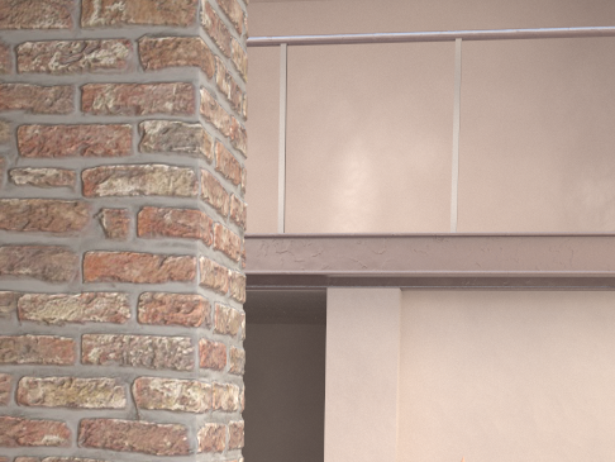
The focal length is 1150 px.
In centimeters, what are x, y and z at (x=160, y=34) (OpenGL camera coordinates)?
(-27, 35, -227)

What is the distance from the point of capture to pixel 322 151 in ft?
28.3

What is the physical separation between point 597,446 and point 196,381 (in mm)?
4540

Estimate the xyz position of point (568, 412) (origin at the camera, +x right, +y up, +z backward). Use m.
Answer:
(1.45, -0.98, -6.28)

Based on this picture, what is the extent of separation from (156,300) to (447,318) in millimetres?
4430

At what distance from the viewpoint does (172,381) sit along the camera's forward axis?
2.16 meters

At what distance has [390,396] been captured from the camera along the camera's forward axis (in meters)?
6.27

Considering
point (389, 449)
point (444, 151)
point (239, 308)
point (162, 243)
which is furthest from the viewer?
point (444, 151)

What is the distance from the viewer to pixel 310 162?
8620mm

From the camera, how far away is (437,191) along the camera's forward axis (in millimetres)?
8430

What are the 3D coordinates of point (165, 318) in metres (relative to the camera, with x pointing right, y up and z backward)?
(-0.27, -0.16, -2.18)

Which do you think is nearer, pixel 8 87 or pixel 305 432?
pixel 8 87

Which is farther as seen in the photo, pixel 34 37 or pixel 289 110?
pixel 289 110

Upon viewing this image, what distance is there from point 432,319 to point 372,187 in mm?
2186

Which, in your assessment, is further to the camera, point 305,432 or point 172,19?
point 305,432

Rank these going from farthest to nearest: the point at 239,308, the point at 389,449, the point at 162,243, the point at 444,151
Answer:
1. the point at 444,151
2. the point at 389,449
3. the point at 239,308
4. the point at 162,243

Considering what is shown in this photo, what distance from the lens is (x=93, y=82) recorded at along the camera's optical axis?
7.46 ft

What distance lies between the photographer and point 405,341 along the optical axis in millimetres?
6491

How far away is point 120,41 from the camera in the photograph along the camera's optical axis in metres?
2.27

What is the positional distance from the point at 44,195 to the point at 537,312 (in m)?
4.52

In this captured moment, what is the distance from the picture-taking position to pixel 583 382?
6289 mm

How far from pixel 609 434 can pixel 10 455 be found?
4.66m

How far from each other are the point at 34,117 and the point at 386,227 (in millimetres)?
6269
